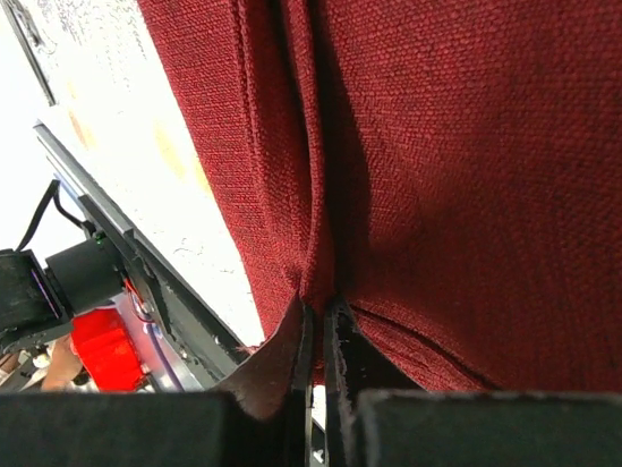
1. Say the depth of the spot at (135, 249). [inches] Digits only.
17.5
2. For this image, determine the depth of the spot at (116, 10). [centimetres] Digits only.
22.0
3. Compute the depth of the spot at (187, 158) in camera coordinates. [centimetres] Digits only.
23.1
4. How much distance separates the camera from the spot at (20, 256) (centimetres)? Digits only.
44.5
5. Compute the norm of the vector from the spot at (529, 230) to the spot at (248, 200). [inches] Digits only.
3.7
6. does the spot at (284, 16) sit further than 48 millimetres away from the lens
Yes.
